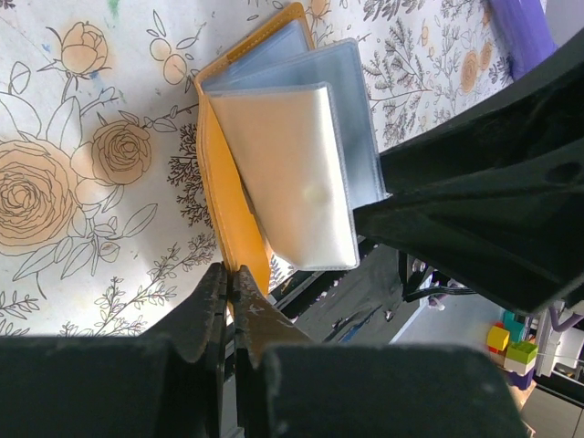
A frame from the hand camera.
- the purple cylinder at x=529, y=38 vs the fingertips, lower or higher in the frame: higher
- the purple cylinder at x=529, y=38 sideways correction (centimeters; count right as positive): 29.3
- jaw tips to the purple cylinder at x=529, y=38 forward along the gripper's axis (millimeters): 304
